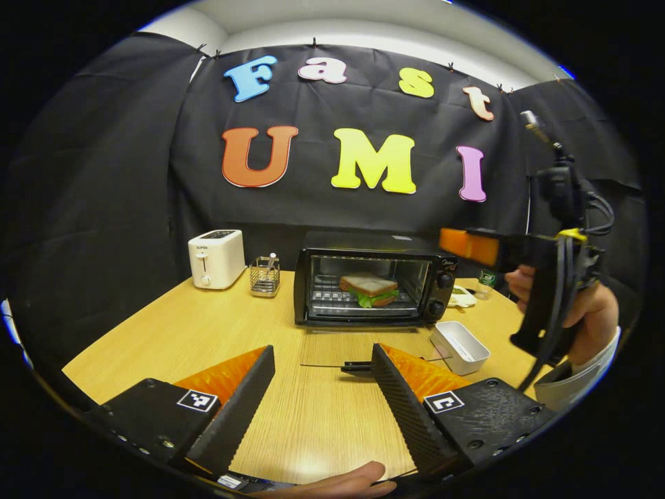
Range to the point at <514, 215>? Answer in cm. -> The z-distance from the camera to the point at <514, 215> is 88.7 centimeters.
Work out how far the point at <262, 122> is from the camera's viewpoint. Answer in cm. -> In camera coordinates, the point at <262, 122> has a depth of 73.1 centimeters.
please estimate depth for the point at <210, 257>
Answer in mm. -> Measured from the camera, the point at <210, 257> is 530 millimeters away.
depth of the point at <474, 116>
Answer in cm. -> Measured from the camera, the point at <474, 116> is 76.3 centimeters away.
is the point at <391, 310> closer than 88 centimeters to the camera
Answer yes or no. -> Yes.
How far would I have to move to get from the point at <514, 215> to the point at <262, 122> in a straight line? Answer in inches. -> The distance separating the point at <514, 215> and the point at <262, 122> is roughly 52.6 inches.
